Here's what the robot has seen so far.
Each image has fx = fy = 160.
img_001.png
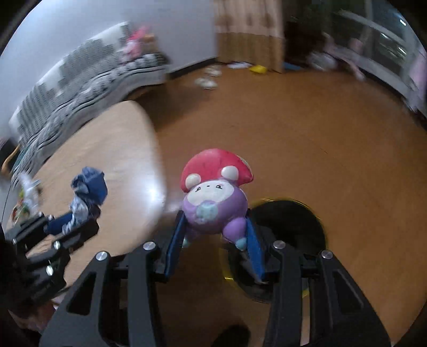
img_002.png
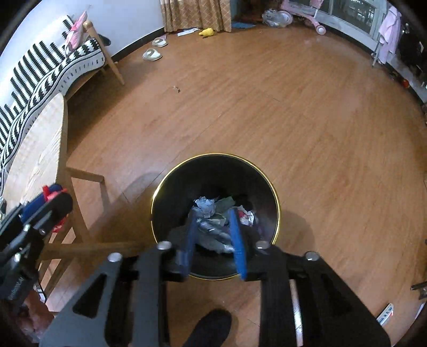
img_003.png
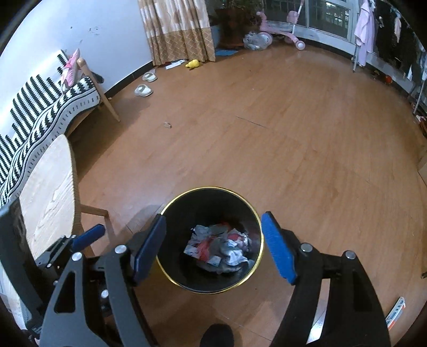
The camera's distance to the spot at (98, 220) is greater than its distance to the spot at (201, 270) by 8.8 inches.
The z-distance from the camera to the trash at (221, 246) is 17.7 inches.
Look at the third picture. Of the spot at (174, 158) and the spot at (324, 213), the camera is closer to the spot at (324, 213).
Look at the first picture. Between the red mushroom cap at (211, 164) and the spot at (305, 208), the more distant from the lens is the spot at (305, 208).
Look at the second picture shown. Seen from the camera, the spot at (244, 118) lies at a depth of 26.4 inches.
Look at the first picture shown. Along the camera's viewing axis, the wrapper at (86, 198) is 4.5 inches out.
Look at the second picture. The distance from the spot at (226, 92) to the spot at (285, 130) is 13.7 inches.
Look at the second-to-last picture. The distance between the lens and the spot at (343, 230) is 17.3 inches.
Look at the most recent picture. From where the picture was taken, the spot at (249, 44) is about 58.5 inches away.
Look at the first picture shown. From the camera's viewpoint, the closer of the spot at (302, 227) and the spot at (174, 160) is the spot at (302, 227).
